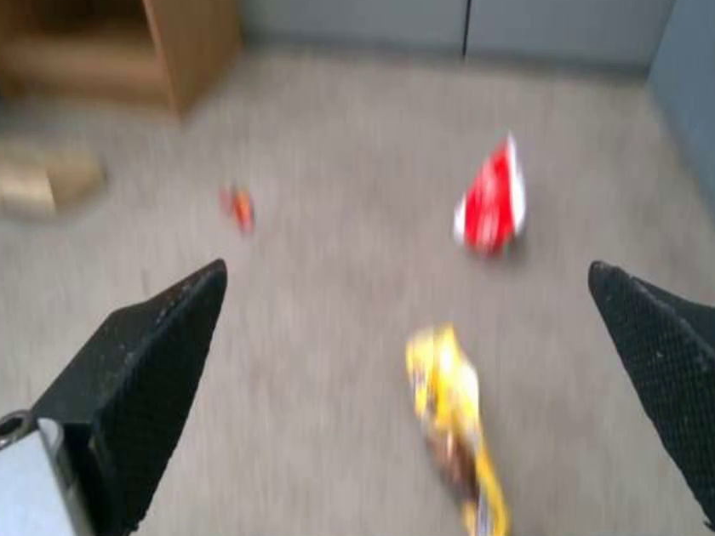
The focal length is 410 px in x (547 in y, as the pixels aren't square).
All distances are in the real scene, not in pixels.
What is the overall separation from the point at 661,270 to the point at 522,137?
0.31 metres

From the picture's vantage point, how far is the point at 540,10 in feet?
3.09

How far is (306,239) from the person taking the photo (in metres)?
0.62

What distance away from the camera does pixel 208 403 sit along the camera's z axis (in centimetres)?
46.5

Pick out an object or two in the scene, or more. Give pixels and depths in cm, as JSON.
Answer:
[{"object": "yellow wrapper", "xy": [457, 429], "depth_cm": 39.9}]

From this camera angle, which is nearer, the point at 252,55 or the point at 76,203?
the point at 76,203

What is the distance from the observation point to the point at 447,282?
0.56m

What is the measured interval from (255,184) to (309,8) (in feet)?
1.72

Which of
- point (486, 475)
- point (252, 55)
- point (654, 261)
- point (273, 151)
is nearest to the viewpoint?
point (486, 475)

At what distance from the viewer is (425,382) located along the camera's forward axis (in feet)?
1.43

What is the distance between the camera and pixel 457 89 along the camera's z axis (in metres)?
0.89

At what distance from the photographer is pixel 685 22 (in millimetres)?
691

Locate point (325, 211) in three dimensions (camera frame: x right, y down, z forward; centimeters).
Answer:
(-5.0, -6.7, 66.0)

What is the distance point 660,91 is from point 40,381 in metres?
1.04

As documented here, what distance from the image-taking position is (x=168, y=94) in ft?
2.78

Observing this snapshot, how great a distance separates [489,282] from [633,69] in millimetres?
713

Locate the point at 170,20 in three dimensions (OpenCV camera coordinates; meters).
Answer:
(-0.359, -0.357, 0.803)

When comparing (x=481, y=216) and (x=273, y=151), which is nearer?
(x=481, y=216)
